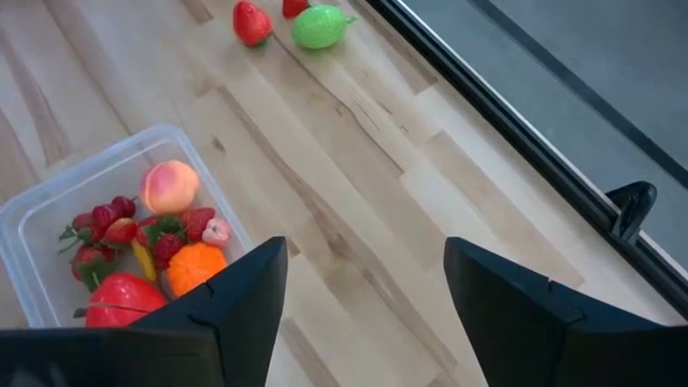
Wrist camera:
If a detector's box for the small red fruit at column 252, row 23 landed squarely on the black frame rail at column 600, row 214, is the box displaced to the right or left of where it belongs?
Right
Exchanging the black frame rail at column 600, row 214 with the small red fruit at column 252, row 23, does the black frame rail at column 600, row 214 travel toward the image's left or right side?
Left
